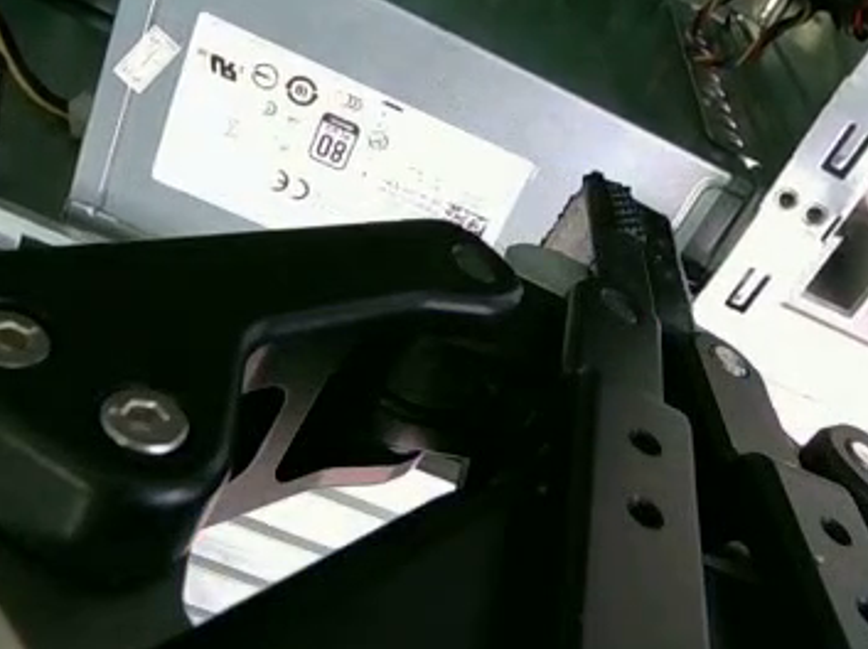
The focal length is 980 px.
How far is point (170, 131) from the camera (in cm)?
21.6
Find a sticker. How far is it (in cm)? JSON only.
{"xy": [274, 138], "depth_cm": 21.6}
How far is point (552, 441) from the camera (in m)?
0.100
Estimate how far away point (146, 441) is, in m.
0.074
